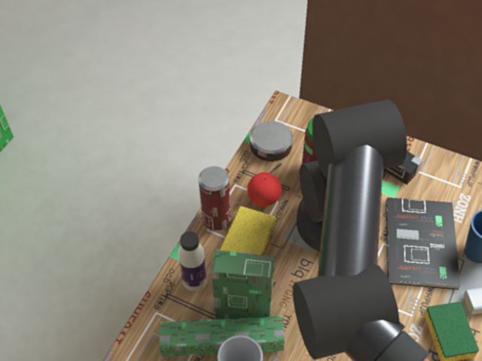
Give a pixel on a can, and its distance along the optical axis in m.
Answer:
(271,141), 1.366 m

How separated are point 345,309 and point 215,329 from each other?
12.56 inches

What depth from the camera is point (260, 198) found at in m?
1.276

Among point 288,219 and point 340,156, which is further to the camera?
point 288,219

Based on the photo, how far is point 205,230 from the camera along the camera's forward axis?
1284 mm

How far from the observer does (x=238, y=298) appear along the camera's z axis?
43.57 inches

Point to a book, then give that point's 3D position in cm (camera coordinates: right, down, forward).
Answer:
(422, 244), at (32.5, 11.4, 125.1)

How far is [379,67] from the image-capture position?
5.116 ft

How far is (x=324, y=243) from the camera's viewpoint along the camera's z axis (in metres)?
0.947

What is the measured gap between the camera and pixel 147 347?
3.766 feet

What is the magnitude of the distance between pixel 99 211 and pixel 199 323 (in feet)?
3.572

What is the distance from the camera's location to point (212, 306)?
1.192 meters

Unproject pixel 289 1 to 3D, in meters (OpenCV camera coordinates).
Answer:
(0.191, -0.703, 2.740)

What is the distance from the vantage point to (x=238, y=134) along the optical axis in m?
2.333

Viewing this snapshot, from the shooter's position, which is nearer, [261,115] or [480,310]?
[480,310]

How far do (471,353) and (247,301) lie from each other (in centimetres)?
36.9

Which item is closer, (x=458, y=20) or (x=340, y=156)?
(x=340, y=156)

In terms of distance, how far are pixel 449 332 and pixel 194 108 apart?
1454 mm

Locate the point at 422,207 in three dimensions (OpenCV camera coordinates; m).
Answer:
(0.338, 0.050, 1.299)
